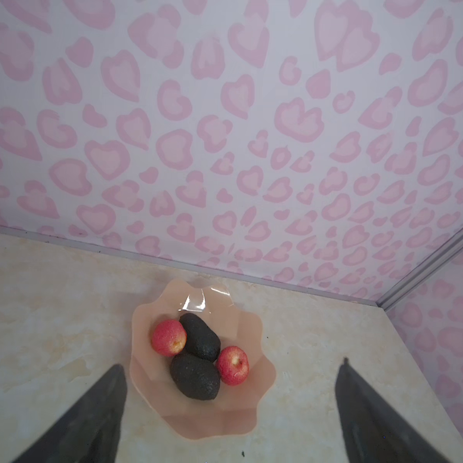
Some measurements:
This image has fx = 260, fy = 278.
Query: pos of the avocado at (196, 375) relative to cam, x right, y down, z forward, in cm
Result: [-5.0, 20.6, 39.6]
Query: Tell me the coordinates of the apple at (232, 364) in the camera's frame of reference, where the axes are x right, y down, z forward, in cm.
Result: [0.5, 20.2, 42.2]
